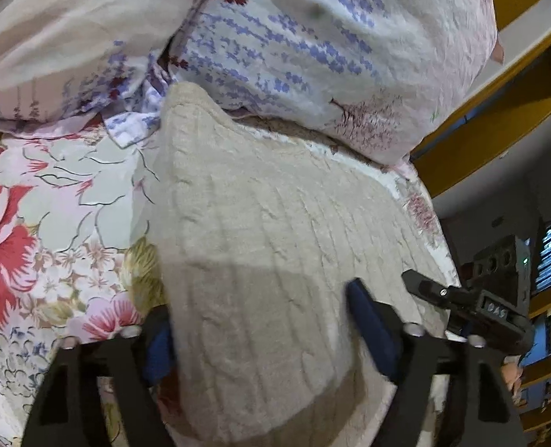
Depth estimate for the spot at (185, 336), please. approximately 0.070 m
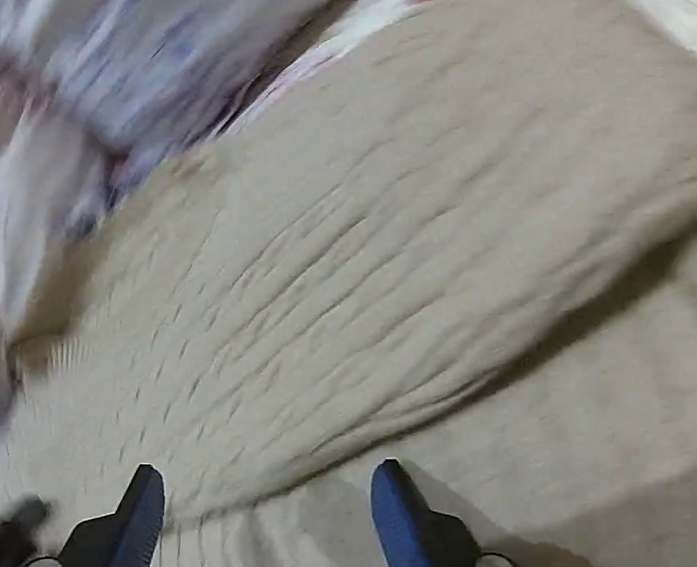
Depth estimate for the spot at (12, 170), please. approximately 0.260 m
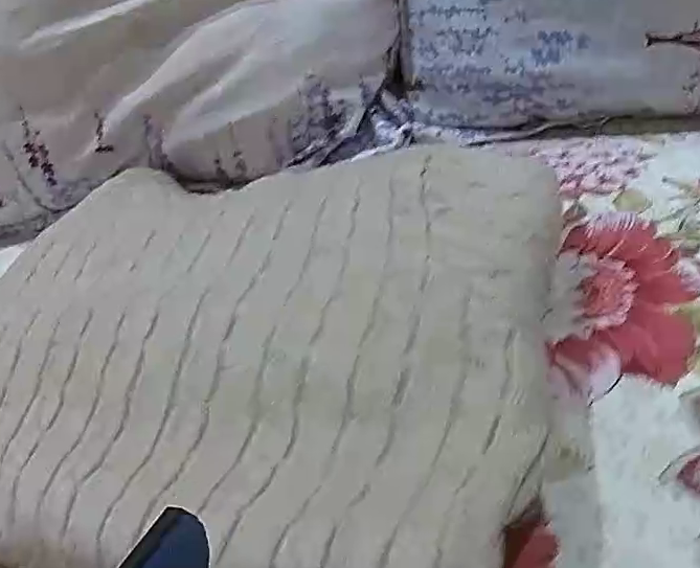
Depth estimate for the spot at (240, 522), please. approximately 0.143 m
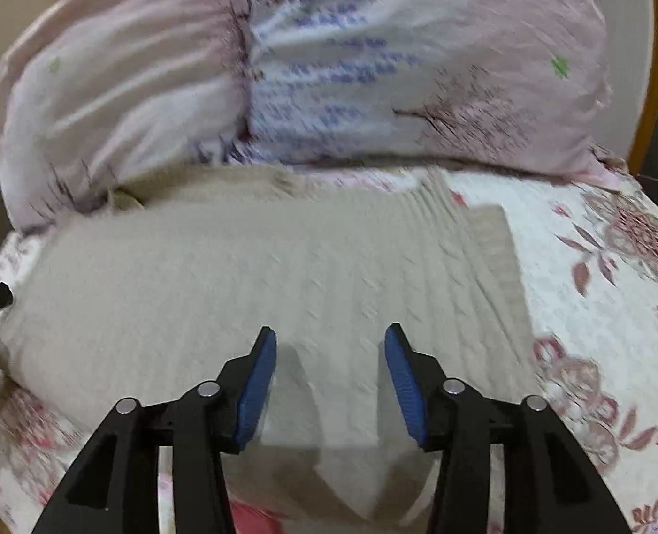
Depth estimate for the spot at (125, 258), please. approximately 0.208 m
